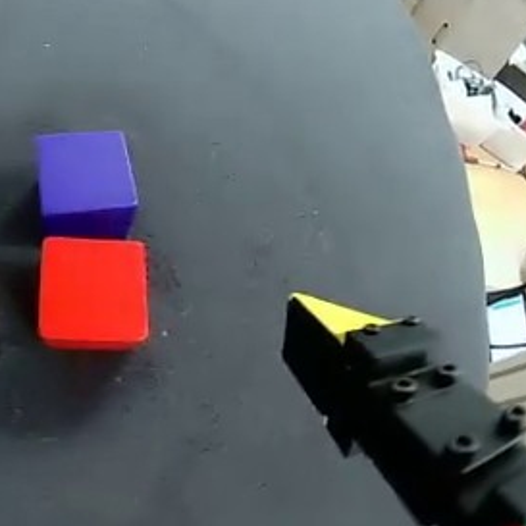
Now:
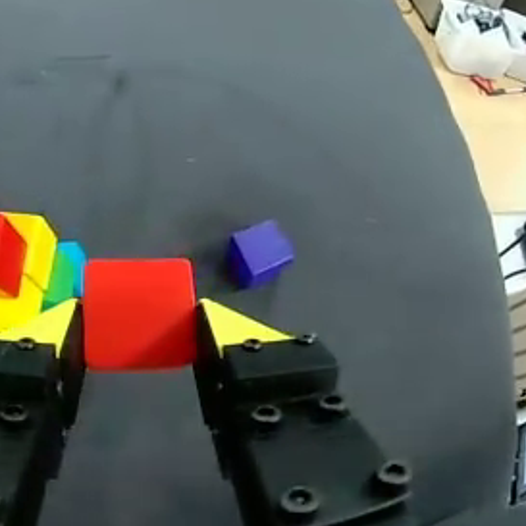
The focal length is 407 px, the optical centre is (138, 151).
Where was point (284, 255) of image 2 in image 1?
[125, 197]
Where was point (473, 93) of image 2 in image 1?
hidden
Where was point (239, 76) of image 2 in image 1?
out of view
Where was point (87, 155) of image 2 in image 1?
out of view
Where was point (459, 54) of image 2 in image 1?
hidden
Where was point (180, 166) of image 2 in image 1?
[31, 51]
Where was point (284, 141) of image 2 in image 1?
[196, 59]
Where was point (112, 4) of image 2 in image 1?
out of view
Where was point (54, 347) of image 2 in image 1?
on the gripper
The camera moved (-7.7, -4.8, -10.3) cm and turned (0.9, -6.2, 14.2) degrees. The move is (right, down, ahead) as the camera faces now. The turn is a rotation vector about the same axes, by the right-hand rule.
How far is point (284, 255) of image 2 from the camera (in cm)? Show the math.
Same point in image 1: (125, 197)
Lens distortion: too large to triangulate
Depth: about 23.3 cm
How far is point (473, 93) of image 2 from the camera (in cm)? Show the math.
Same point in image 1: hidden, so can't triangulate
Depth: about 132.4 cm
